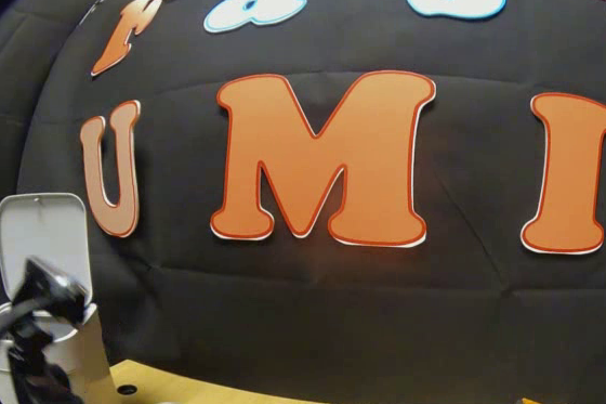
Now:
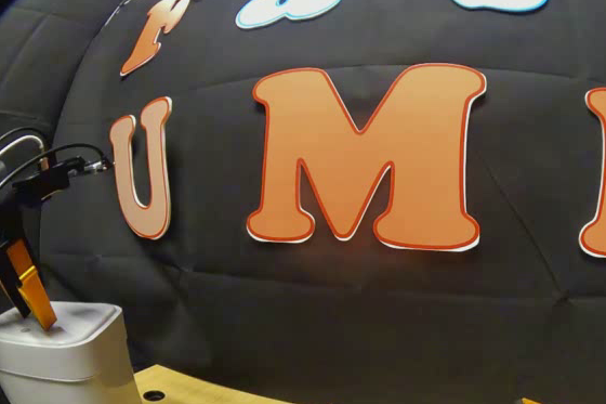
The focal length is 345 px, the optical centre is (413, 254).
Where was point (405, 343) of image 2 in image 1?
[359, 334]
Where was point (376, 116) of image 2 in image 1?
[331, 121]
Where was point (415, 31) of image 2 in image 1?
[372, 38]
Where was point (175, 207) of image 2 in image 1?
[143, 206]
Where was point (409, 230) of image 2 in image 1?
[361, 227]
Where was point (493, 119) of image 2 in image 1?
[442, 124]
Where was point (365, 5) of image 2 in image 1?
[328, 11]
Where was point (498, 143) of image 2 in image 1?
[445, 147]
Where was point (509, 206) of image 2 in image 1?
[453, 205]
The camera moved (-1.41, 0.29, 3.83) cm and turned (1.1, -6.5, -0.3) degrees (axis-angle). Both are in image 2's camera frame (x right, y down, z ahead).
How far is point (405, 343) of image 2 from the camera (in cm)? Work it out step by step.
Same point in image 1: (359, 334)
Lens distortion: too large to triangulate
Depth ~ 52.5 cm
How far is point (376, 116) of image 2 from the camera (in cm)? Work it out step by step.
Same point in image 1: (331, 121)
Lens distortion: too large to triangulate
Depth ~ 45.2 cm
